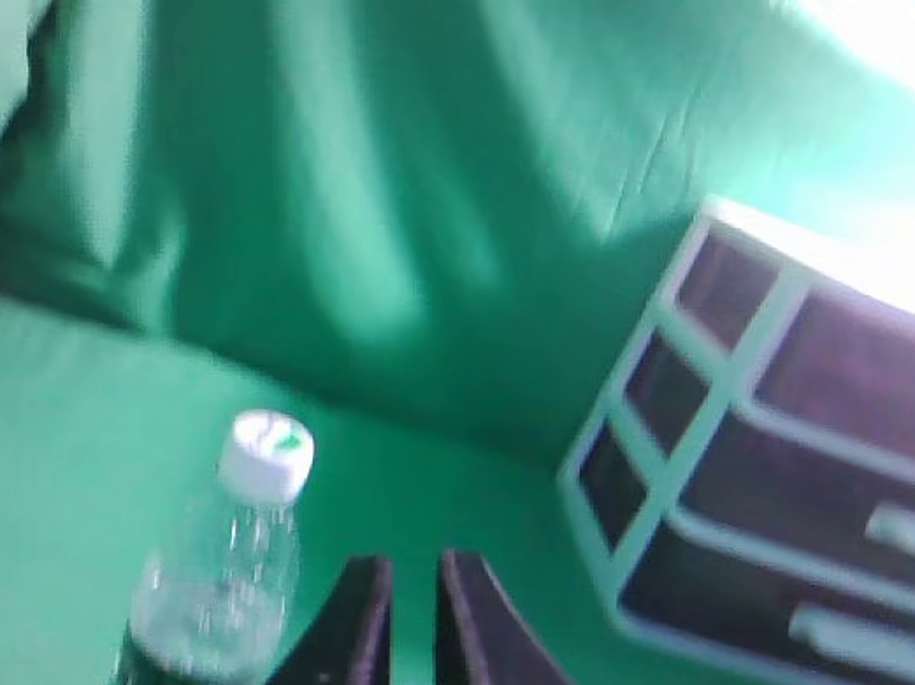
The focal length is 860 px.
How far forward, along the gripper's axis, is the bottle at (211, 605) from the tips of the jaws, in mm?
177 millimetres

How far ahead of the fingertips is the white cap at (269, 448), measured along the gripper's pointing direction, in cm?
17.8 centimetres

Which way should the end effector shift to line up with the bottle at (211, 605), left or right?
Left

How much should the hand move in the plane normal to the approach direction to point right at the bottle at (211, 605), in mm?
Left: 76 millimetres / down: 121 millimetres

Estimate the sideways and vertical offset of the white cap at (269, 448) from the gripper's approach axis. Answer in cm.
Left: 5.1 centimetres / down: 5.6 centimetres

